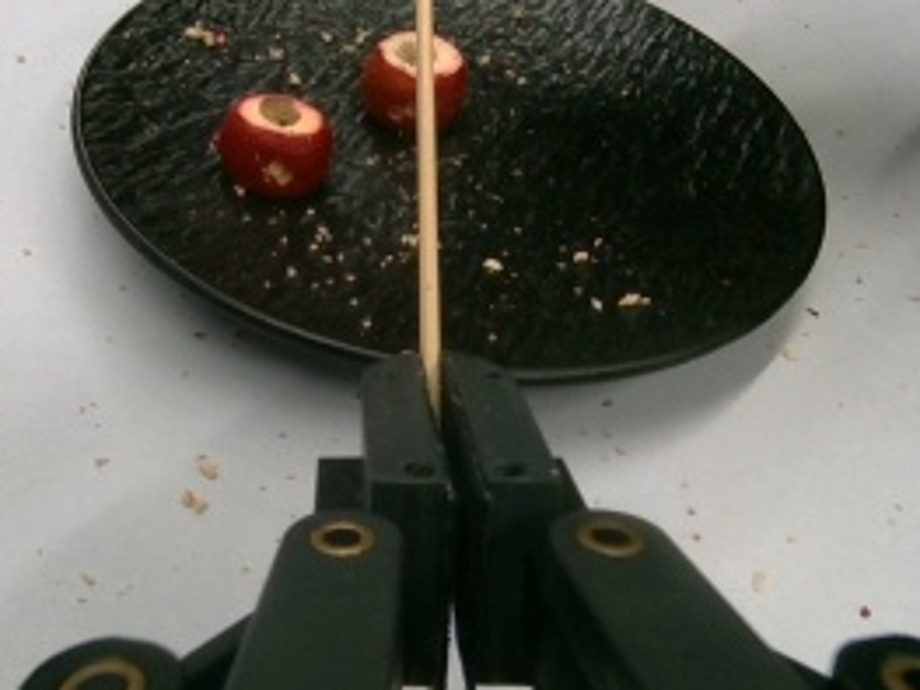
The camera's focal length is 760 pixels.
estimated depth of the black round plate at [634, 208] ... 0.21 m
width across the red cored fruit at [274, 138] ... 0.03 m
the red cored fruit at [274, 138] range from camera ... 0.19 m
